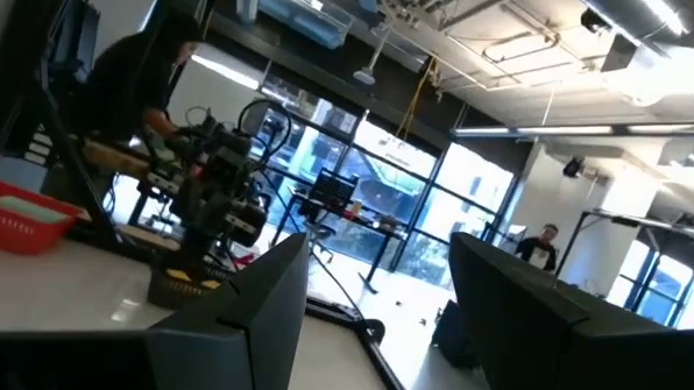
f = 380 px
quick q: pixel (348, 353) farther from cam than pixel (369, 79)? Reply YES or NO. NO
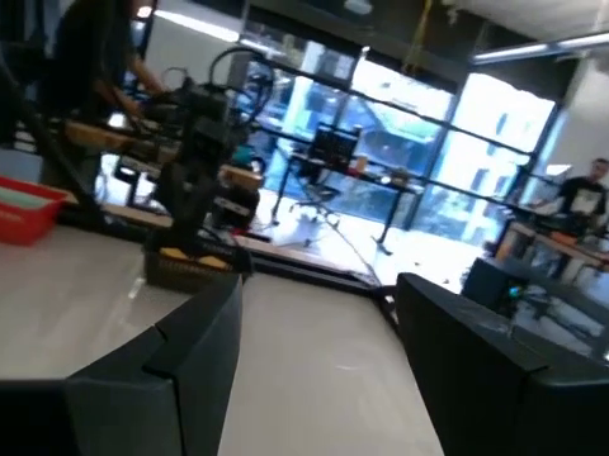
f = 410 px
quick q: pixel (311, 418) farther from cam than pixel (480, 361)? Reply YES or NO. YES
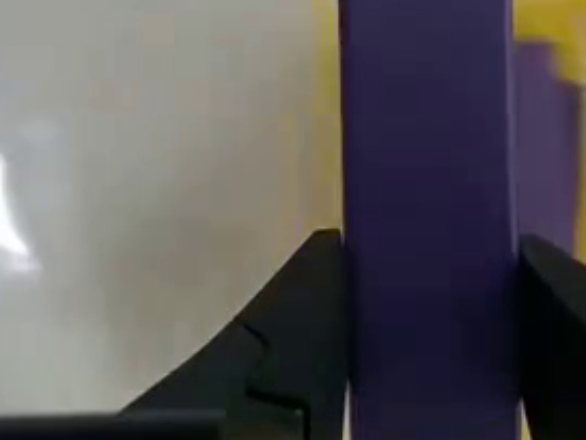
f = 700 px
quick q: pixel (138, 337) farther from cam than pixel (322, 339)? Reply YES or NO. YES
